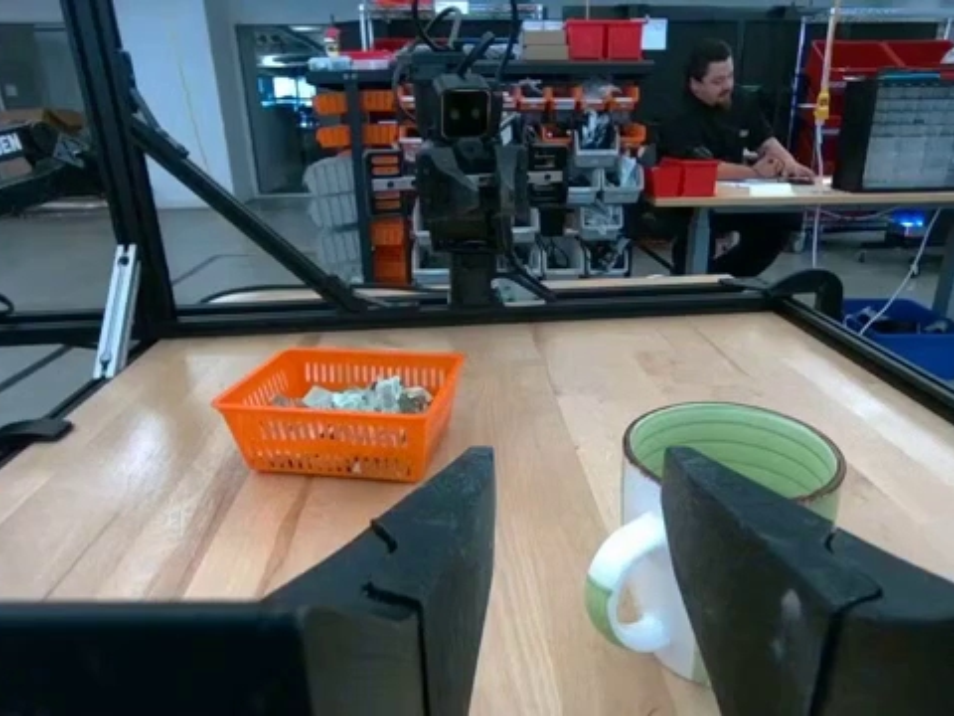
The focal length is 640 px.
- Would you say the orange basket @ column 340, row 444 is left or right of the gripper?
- Left.
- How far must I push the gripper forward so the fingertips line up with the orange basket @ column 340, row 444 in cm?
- About 28.1 centimetres.
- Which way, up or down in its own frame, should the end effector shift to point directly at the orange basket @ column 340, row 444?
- Down.
